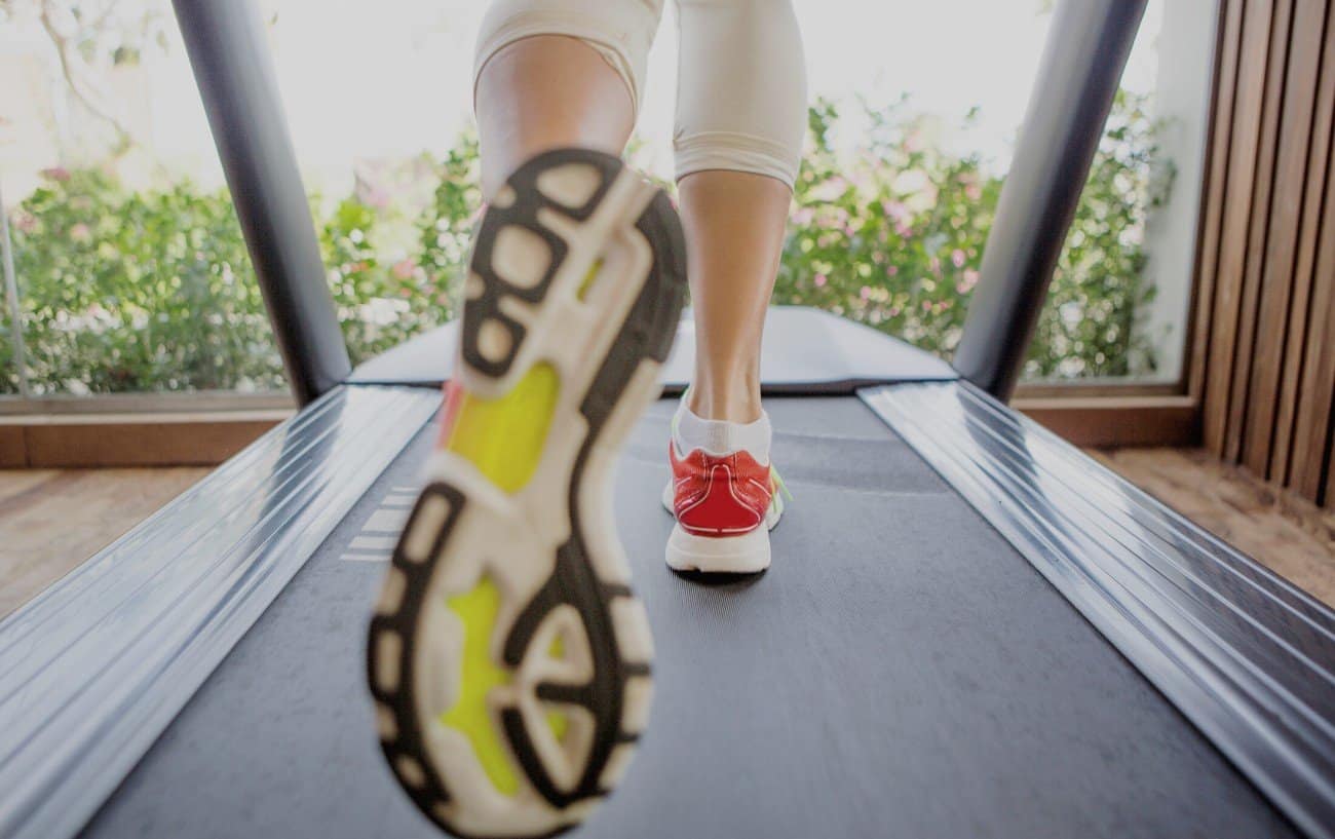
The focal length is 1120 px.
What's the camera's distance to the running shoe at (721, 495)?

77.4 centimeters

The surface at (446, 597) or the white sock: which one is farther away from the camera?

The white sock

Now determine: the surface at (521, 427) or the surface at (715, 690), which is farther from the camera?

The surface at (715, 690)

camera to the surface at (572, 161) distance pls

46.8 centimeters

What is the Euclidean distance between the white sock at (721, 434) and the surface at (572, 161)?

34.9 centimeters

